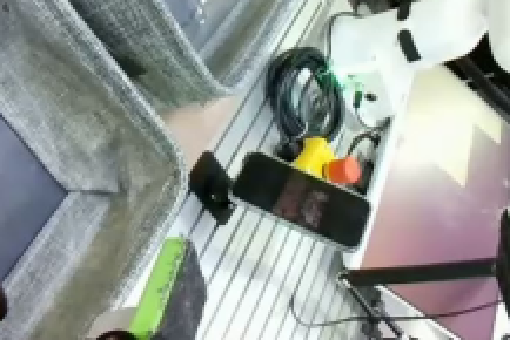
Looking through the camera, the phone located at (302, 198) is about 620 millimeters away.
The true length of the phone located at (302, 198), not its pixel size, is 163 millimeters.
